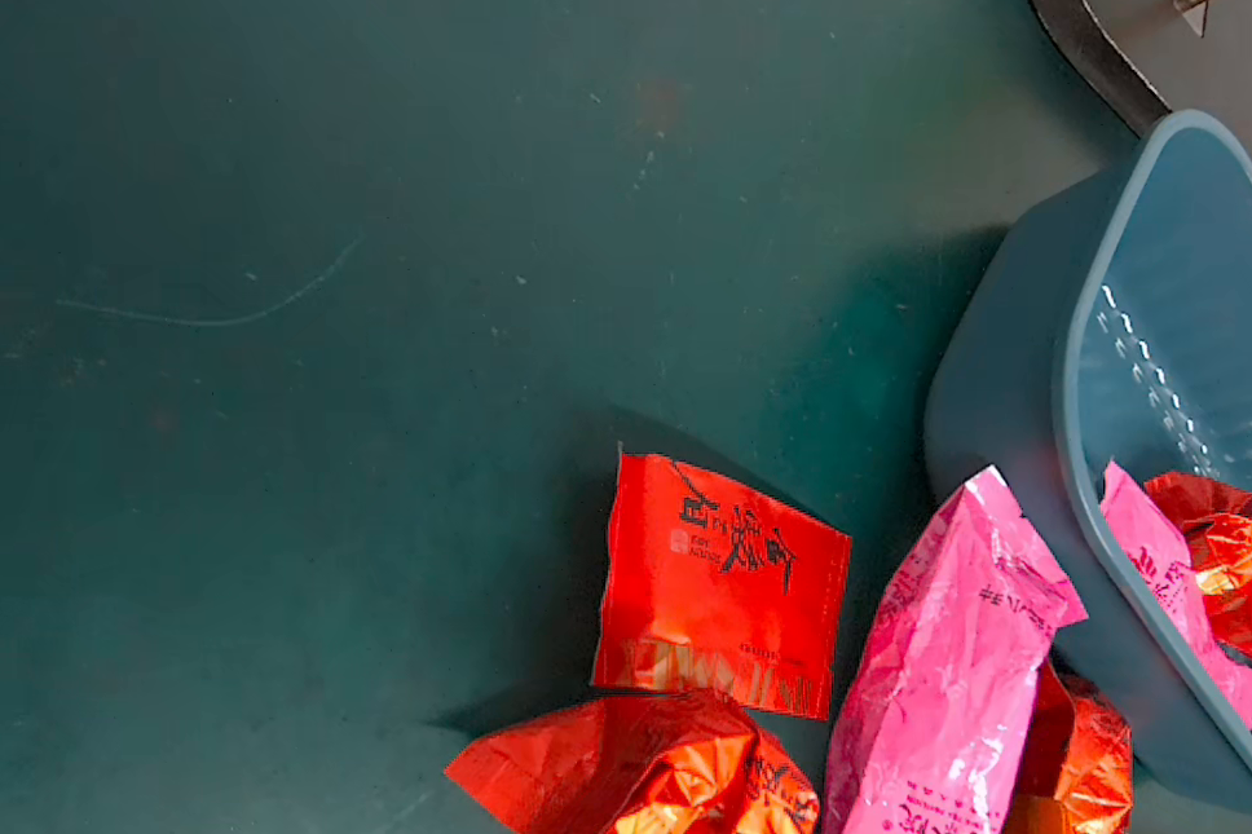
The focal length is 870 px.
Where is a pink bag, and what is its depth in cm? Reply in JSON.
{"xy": [925, 746], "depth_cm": 23.5}
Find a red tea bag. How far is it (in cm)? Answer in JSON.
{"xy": [649, 789], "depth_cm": 17.8}
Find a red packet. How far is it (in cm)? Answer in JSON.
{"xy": [727, 568], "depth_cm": 22.6}
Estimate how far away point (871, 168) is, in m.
0.292
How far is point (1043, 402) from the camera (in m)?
0.238
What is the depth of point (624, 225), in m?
0.238
